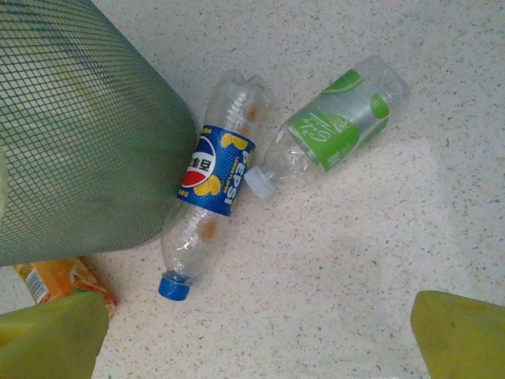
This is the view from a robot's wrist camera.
[request] If this shot were printed on clear film and looked at from the back, would the Pepsi bottle at pixel (213,182) appear on the left or right of the green-labelled bottle at pixel (339,126)?
[reply] Right
[request] If a vertical line is drawn on the image halfway between the green-labelled bottle at pixel (339,126) and the Pepsi bottle at pixel (213,182), is the Pepsi bottle at pixel (213,182) to its left or right?
[reply] Left
[request] A puck slides from the blue Pepsi cap at pixel (173,287) horizontally toward the right border of the image. Will it go over the image's central vertical line?
[reply] Yes
[request] If this image loads line by line from the bottom up, which of the blue Pepsi cap at pixel (173,287) or the Pepsi bottle at pixel (213,182) appears on screen first?
[reply] The blue Pepsi cap
